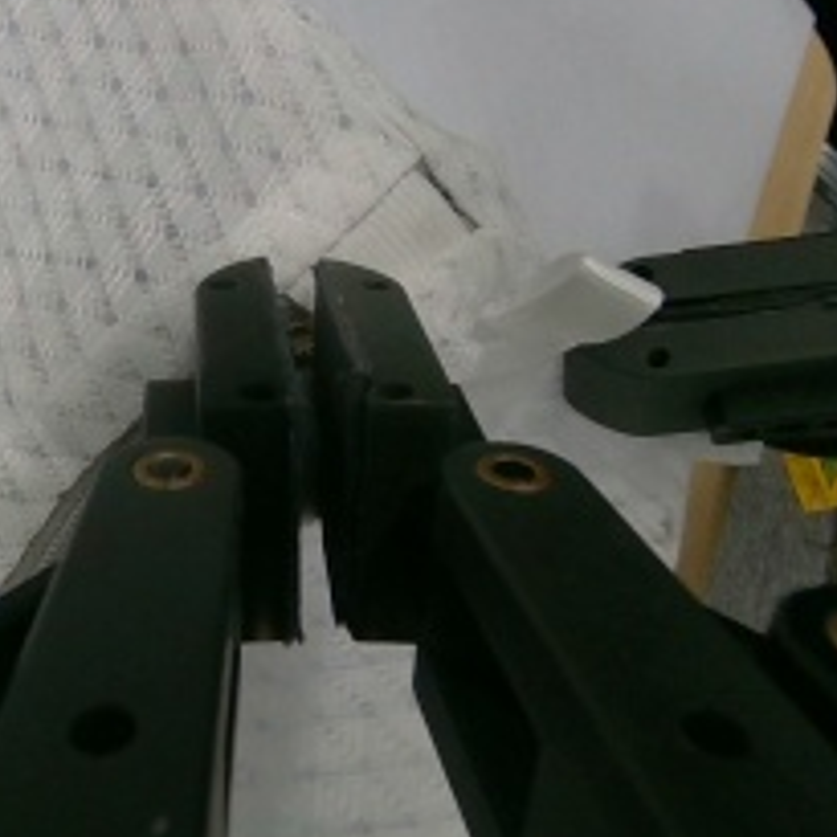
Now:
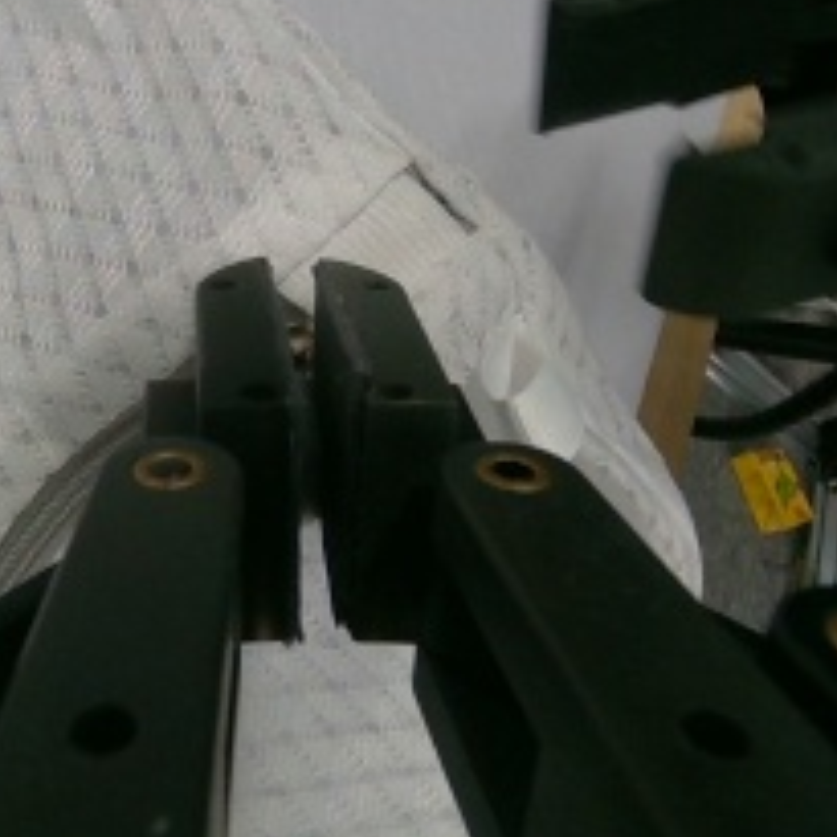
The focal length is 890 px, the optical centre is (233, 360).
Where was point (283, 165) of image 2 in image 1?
[292, 165]
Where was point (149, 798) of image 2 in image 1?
on the gripper
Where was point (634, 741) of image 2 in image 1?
on the gripper
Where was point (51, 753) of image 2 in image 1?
on the gripper
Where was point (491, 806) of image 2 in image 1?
on the gripper
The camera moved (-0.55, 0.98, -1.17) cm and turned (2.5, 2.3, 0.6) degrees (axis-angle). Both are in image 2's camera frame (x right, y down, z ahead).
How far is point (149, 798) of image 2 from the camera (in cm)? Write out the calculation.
Same point in image 1: it moves with the camera, so can't triangulate
Depth ~ 4.7 cm
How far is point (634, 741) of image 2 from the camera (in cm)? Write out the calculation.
Same point in image 1: it moves with the camera, so can't triangulate
Depth ~ 4.9 cm
